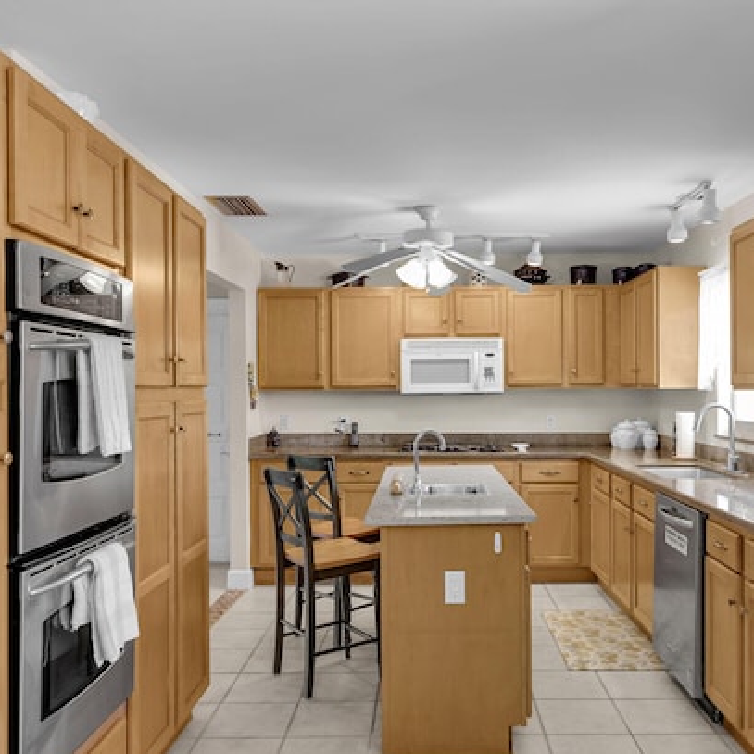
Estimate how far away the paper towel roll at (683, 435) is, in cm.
466.0
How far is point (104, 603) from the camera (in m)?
1.90
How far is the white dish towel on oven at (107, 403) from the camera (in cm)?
186.1
